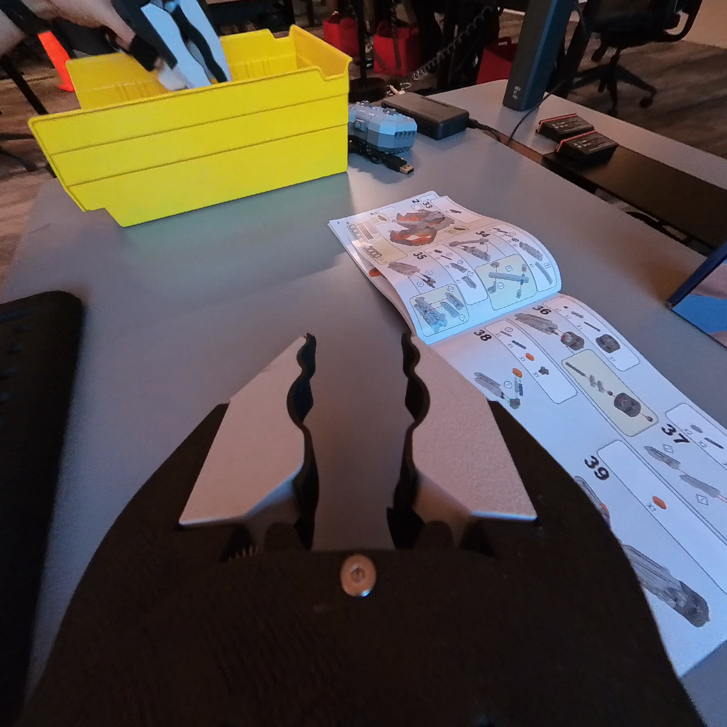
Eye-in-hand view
Question: How far are the bare grey tabletop @ (204,275) and the spot at (82,281) from each other?
Answer: approx 11.6 cm

Question: How far are the spot at (250,403) and the bin @ (204,145) from each other?
Answer: approx 33.0 cm

Question: How far are the spot at (10,245) and the open printed instruction booklet @ (511,334) from each other?
Answer: approx 248.2 cm

